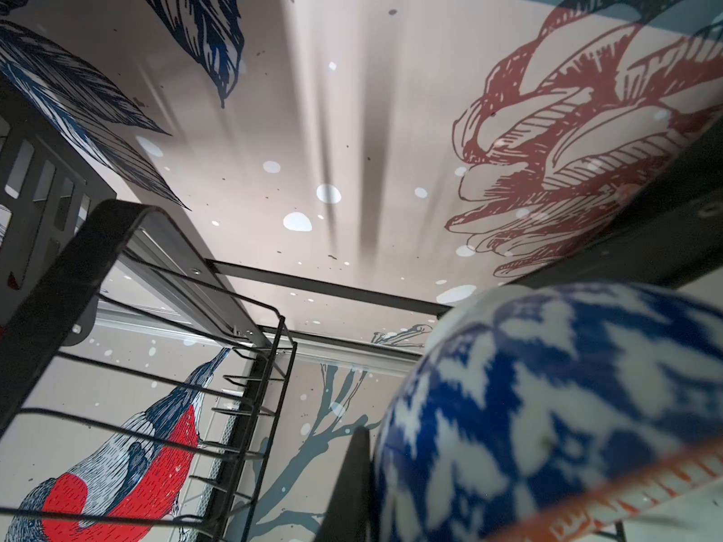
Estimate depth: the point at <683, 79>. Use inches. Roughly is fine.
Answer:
5 inches from the camera.
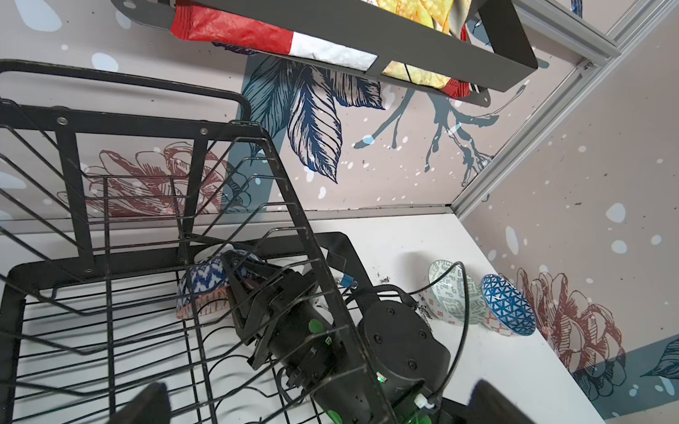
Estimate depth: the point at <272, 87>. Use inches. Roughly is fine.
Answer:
17 inches from the camera.
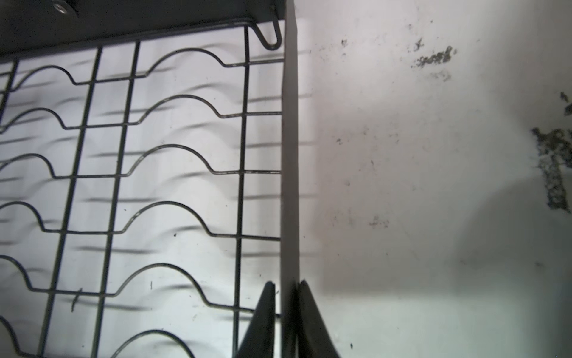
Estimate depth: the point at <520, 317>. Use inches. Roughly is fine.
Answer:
4 inches from the camera.
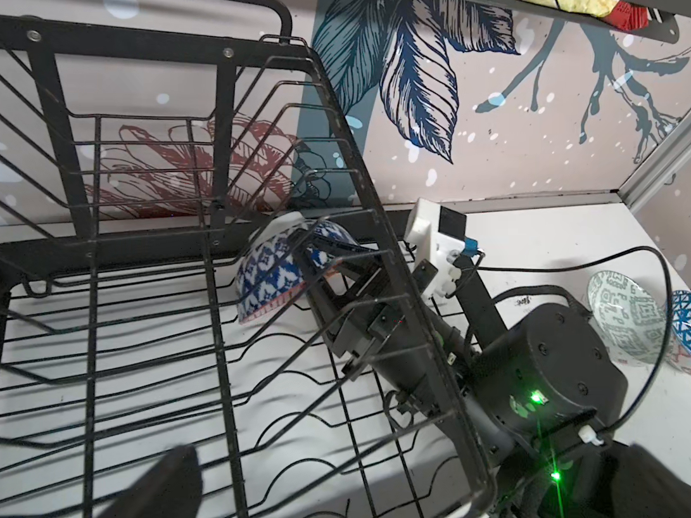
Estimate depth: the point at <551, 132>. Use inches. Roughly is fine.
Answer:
23 inches from the camera.
